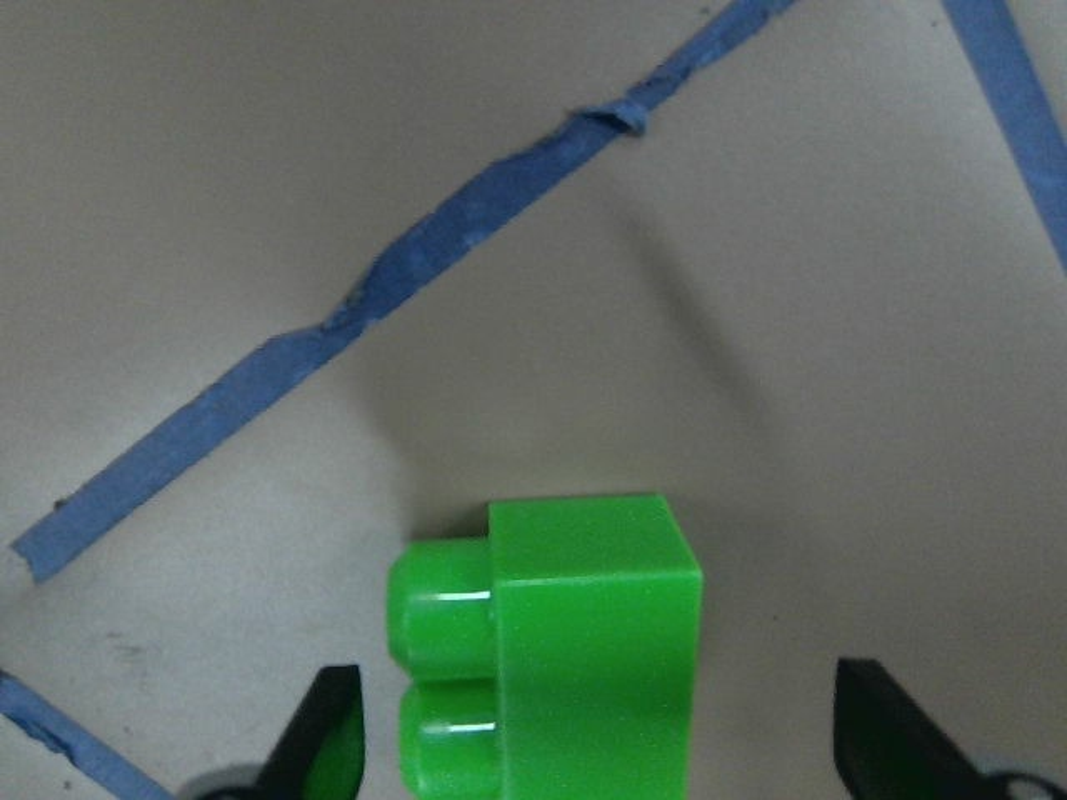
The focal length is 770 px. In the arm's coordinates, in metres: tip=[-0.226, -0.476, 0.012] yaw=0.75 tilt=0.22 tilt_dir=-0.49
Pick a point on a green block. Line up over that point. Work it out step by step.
Green block: pixel (551, 652)
Going straight down, the gripper lands at: (595, 684)
Offset right in the image ≈ -0.011 m
Offset up in the image ≈ 0.018 m
Image right, in the arm's axes = (cos(yaw), sin(yaw)) = (cos(0.75), sin(0.75)) = (0.732, 0.682)
Image up, in the arm's axes = (-sin(yaw), cos(yaw)) = (-0.682, 0.732)
Move = offset right · image right + offset up · image up = -0.011 · (0.732, 0.682) + 0.018 · (-0.682, 0.732) = (-0.020, 0.006) m
Target = tip + move = (-0.226, -0.476) + (-0.020, 0.006) = (-0.246, -0.470) m
Distance to move = √((-0.020)² + 0.006²) = 0.021 m
Lined up before the move (within 0.02 m)? 0.021 ≥ 0.02, so no
